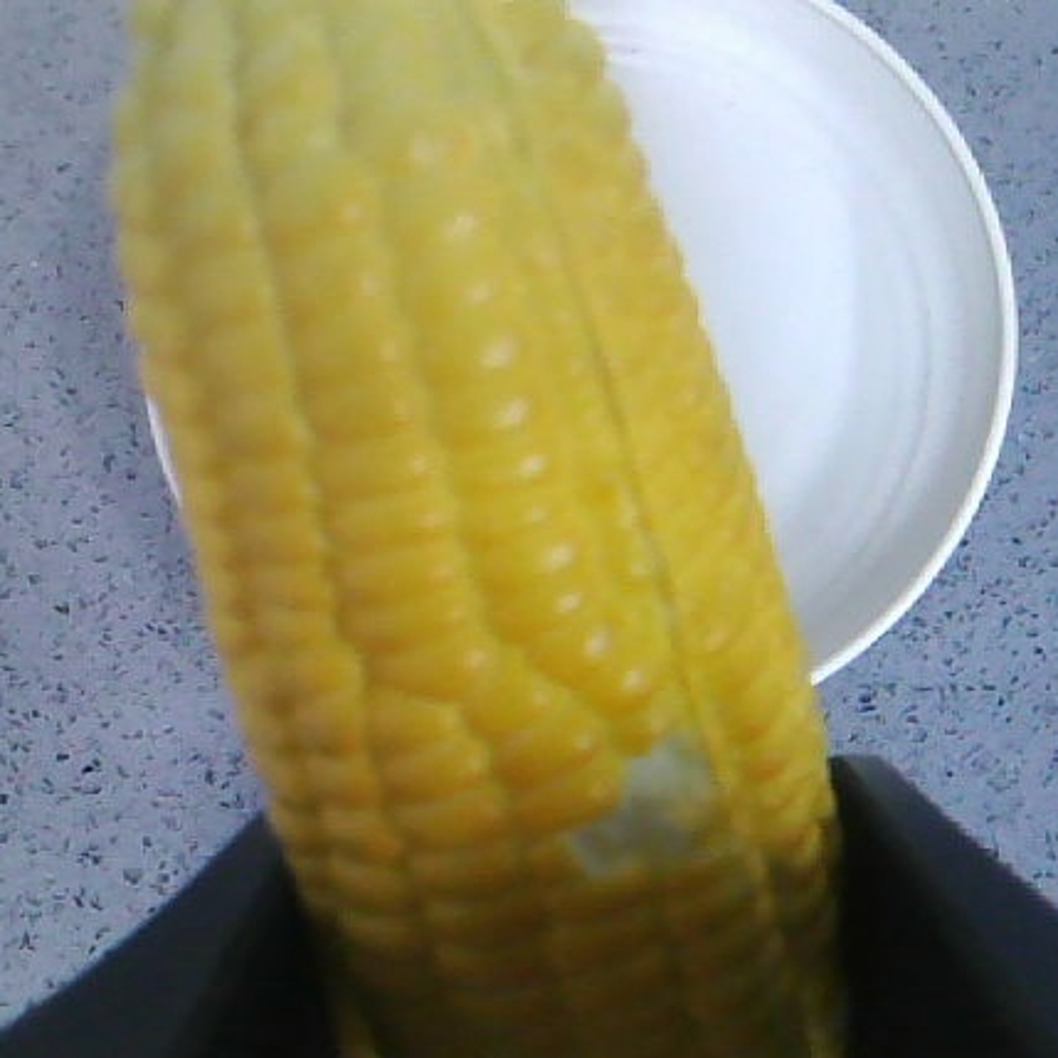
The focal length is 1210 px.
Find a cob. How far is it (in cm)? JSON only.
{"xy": [509, 647], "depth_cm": 8.3}
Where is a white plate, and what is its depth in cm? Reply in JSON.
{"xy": [822, 191], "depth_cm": 29.7}
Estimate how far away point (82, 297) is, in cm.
30.6
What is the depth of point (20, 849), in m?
0.278
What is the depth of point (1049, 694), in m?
0.280
